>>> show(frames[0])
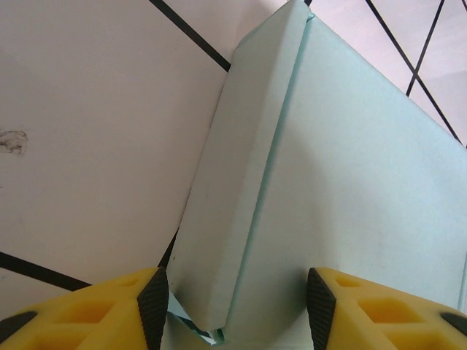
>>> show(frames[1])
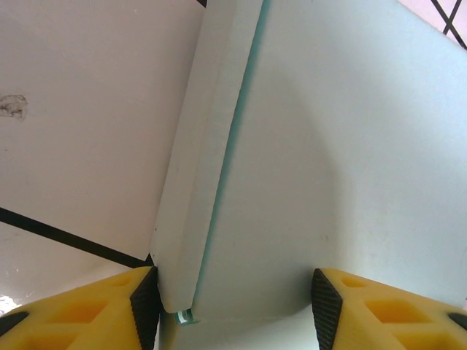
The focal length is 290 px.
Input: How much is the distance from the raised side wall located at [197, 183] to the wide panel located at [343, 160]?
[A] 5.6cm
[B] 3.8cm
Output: A
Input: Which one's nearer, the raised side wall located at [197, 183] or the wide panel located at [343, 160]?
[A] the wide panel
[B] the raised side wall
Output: B
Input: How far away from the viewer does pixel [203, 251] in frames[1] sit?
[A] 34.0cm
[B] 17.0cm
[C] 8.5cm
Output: C
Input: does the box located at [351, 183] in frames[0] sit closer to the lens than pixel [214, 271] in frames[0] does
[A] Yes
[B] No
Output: B
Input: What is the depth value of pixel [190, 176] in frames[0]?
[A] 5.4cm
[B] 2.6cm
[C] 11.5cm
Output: C
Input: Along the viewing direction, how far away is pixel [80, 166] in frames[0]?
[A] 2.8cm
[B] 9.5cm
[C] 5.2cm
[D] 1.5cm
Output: B
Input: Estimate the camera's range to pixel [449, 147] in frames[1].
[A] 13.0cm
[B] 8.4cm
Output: A
